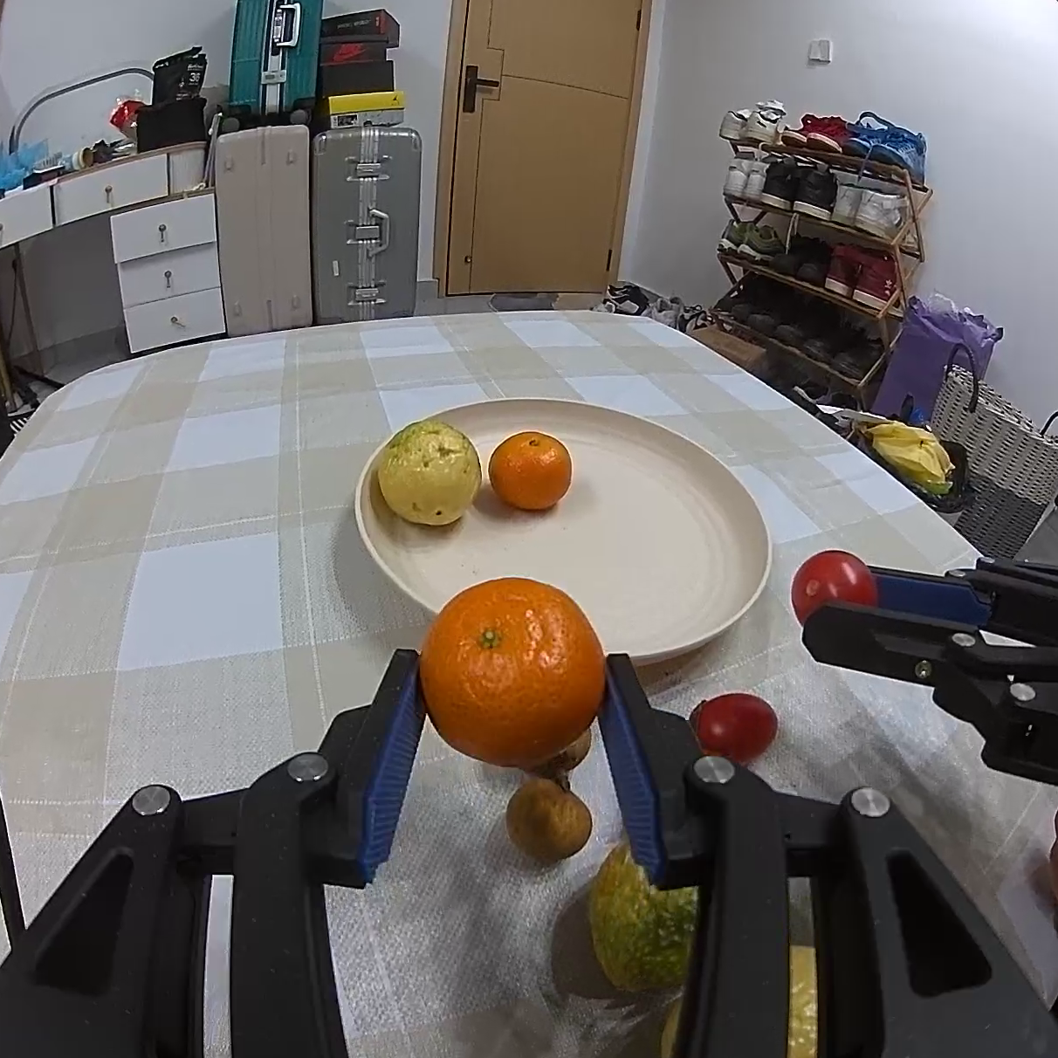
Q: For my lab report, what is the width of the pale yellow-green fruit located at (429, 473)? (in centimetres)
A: 6 cm
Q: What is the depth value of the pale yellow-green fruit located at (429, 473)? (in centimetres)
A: 27 cm
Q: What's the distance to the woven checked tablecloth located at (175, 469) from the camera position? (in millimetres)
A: 326 mm
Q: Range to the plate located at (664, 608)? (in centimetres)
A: 26 cm
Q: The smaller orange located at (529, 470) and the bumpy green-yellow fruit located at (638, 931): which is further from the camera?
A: the smaller orange
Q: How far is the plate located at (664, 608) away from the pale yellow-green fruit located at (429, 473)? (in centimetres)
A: 14 cm
